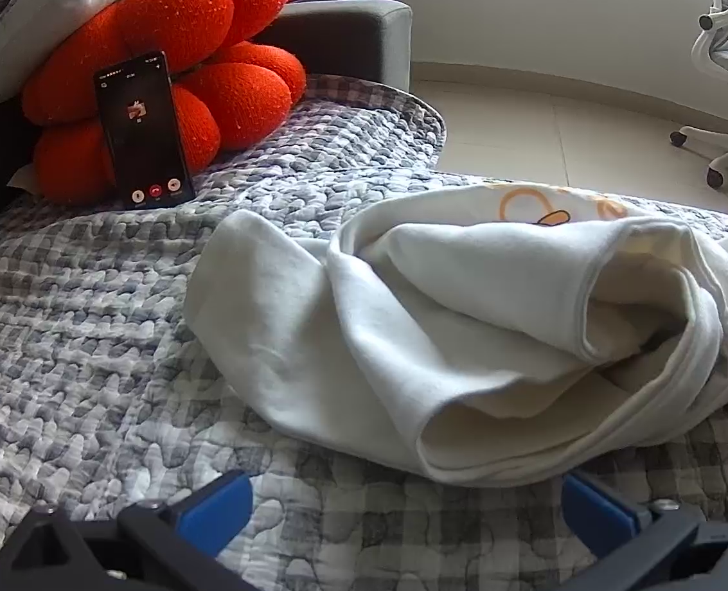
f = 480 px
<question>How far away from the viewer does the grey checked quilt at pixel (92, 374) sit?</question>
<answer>It's 29.6 centimetres away.</answer>
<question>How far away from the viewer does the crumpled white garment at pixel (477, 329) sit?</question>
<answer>It's 21.5 centimetres away.</answer>
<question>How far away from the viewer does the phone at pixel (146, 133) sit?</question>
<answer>It's 42.6 centimetres away.</answer>
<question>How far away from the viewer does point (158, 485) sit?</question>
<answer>It's 21.3 centimetres away.</answer>
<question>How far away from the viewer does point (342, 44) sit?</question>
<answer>It's 64.0 centimetres away.</answer>
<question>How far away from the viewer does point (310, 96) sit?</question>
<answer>It's 69.1 centimetres away.</answer>
